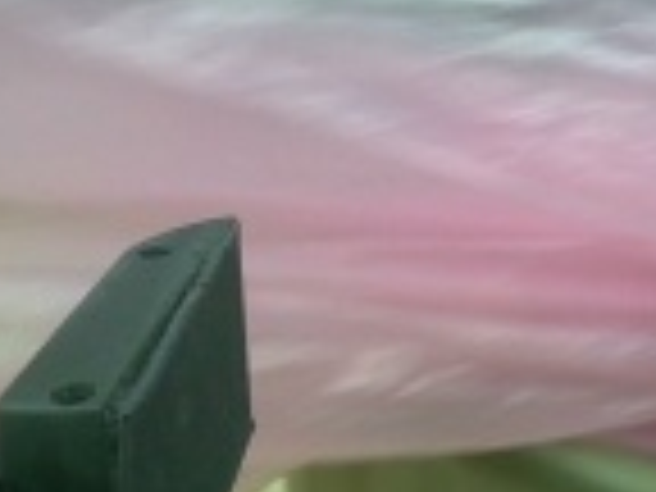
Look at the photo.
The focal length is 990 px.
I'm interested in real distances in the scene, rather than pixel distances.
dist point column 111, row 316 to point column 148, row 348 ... 0.006 metres
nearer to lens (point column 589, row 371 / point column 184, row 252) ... point column 184, row 252
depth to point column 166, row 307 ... 0.083 metres
